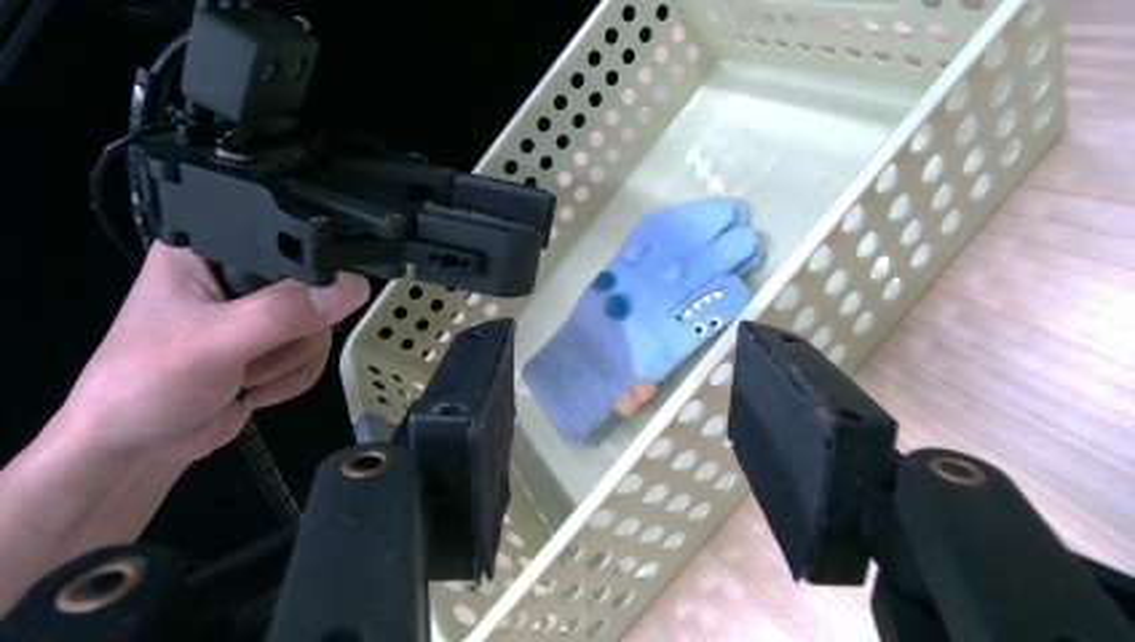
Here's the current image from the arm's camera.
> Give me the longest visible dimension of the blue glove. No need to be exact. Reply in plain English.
Measured end to end, the blue glove is approximately 0.13 meters.
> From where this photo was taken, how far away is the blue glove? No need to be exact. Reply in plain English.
The image puts the blue glove at a depth of 0.27 meters.
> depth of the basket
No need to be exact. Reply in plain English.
Relative to the camera, the basket sits at a depth of 0.27 meters.
